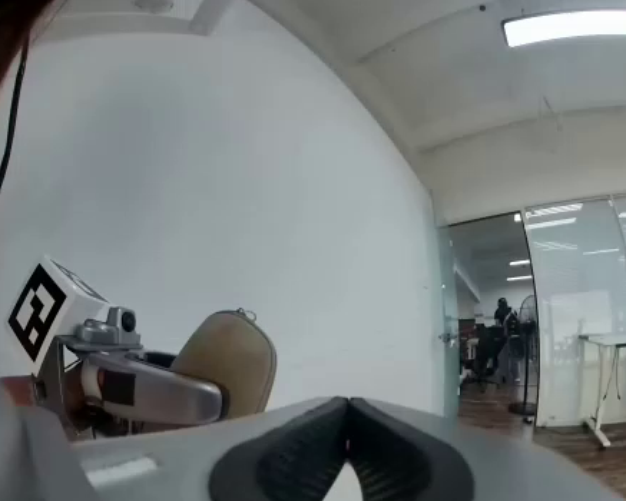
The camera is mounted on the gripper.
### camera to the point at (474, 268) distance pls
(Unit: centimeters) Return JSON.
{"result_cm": 236.9}

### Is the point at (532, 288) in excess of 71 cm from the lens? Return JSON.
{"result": true}

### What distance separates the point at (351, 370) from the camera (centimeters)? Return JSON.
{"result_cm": 77.6}

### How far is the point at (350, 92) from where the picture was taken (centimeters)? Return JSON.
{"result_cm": 138.0}

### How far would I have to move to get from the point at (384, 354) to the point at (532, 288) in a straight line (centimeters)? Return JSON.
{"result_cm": 235.1}

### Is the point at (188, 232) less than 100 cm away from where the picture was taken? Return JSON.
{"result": true}

